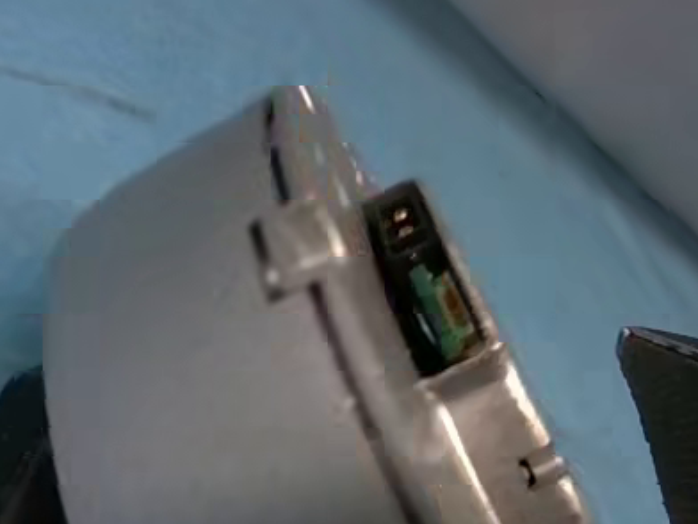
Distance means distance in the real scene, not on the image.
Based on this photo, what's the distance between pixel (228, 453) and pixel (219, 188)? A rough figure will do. Approximately 1 in.
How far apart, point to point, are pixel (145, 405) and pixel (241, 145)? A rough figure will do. Approximately 1 in.
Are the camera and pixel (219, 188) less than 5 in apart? Yes.
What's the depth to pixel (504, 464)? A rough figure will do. Approximately 3 in.
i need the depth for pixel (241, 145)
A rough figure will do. Approximately 3 in.
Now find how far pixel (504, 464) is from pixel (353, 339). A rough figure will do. Approximately 1 in.
